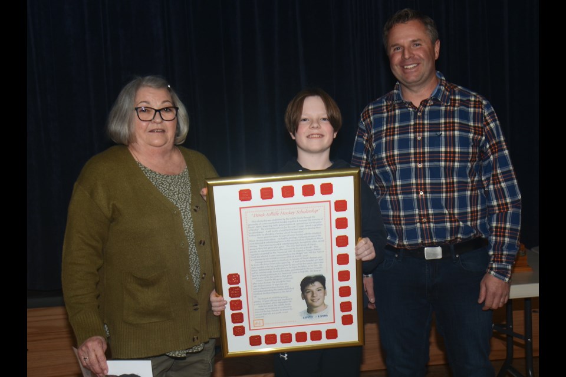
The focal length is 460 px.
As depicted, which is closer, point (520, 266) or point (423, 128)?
point (423, 128)

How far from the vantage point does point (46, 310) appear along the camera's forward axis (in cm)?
303

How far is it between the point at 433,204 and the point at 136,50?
2.12m

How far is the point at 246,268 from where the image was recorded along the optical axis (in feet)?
6.03

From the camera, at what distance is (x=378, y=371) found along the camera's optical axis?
336 centimetres

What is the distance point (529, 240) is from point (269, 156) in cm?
214

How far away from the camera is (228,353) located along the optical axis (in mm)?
1912

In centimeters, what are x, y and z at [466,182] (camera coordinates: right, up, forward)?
(83, 3, 207)

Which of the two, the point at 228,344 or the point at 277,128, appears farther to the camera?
the point at 277,128

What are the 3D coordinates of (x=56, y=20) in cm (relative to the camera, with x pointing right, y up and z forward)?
(-144, 107, 292)

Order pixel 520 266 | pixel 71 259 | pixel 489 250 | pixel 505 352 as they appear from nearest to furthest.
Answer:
pixel 71 259, pixel 489 250, pixel 520 266, pixel 505 352

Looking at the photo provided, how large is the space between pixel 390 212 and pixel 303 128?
60 centimetres

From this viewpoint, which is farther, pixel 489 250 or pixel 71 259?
pixel 489 250

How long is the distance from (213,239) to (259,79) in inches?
63.7

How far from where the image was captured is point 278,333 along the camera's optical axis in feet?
6.24

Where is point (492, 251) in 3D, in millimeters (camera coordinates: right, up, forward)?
(944, -285, 2066)

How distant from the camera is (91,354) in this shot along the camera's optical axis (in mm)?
1732

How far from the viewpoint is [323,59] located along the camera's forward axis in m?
3.17

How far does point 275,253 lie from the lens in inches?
72.3

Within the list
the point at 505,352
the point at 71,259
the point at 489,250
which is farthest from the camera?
the point at 505,352

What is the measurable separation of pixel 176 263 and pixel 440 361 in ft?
8.02

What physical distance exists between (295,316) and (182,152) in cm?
86

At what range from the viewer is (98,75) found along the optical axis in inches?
118
